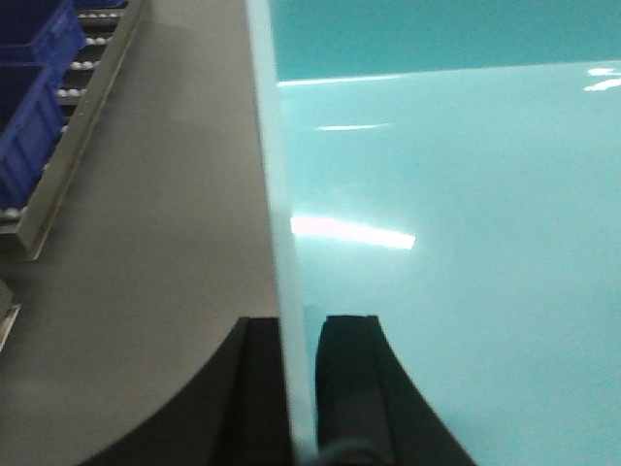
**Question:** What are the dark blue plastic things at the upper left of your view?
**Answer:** Plastic crates or bins

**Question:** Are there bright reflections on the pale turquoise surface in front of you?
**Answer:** Yes, bright streaks of light are reflected on it.

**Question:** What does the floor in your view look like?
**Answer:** Plain, smooth and grey

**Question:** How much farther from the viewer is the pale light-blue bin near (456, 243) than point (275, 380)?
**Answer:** 10.2 cm

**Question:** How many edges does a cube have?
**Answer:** Twelve edges

